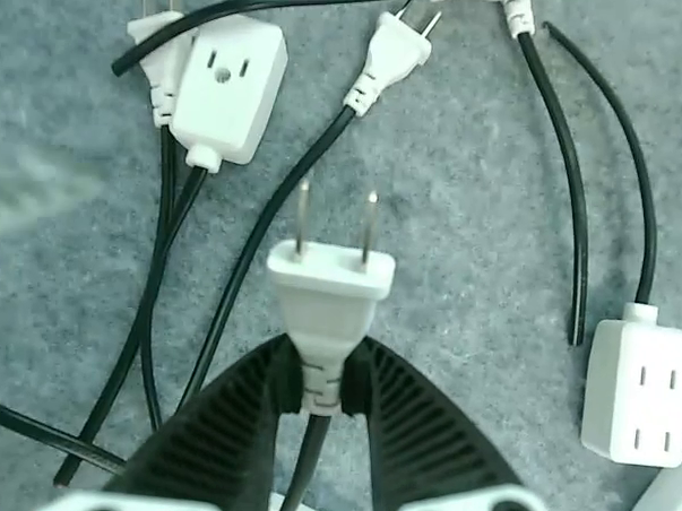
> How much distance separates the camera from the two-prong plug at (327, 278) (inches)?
The z-distance from the camera to the two-prong plug at (327, 278) is 3.7in.
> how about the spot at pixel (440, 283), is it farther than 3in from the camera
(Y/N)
Y
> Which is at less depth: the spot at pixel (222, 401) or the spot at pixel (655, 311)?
Comparing the spot at pixel (222, 401) with the spot at pixel (655, 311), the nearer to the camera is the spot at pixel (222, 401).
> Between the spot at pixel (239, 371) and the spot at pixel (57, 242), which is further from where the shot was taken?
Ranking the spot at pixel (57, 242) and the spot at pixel (239, 371) by depth, the farther comes out as the spot at pixel (57, 242).
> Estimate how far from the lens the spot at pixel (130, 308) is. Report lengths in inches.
Judging by eye, the spot at pixel (130, 308) is 7.3in from the camera.
